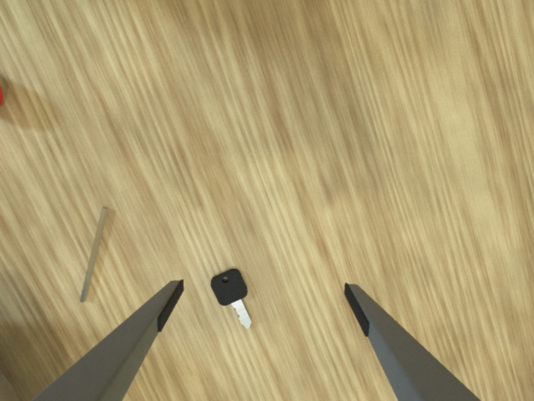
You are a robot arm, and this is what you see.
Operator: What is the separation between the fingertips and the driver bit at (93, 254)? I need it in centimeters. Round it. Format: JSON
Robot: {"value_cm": 11}
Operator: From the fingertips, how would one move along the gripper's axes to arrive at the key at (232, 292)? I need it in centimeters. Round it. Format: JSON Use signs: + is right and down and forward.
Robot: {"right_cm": -2, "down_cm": 3, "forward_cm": 6}
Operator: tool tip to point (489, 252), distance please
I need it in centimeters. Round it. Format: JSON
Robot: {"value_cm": 17}
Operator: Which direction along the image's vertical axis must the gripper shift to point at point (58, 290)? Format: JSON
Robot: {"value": "down"}
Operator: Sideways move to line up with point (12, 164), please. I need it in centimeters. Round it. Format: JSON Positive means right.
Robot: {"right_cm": -14}
